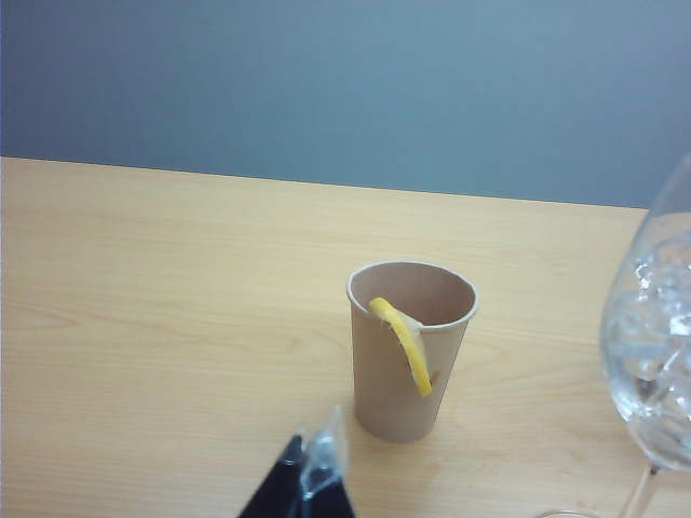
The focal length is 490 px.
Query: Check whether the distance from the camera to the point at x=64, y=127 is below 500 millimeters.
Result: no
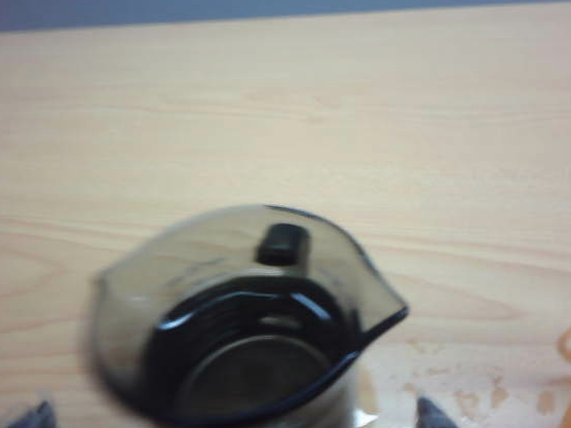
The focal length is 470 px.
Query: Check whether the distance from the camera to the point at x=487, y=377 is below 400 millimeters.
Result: yes
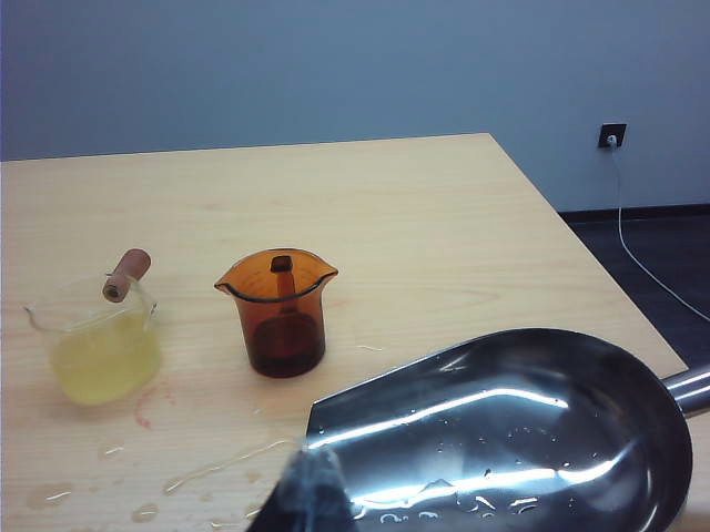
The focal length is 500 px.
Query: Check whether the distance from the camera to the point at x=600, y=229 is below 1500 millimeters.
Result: no
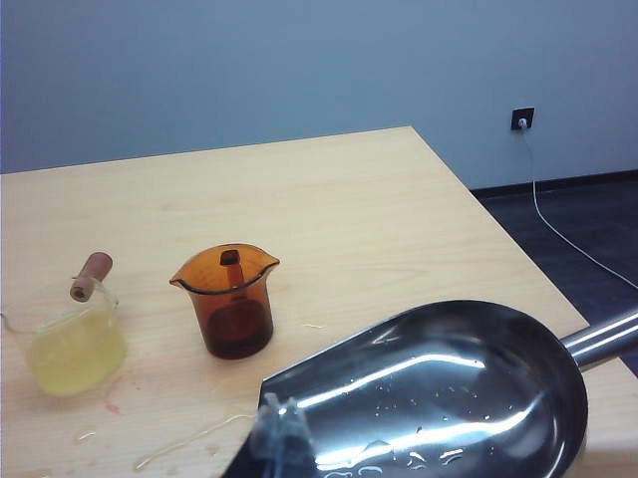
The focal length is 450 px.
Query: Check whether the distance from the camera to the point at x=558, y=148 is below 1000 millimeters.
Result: no
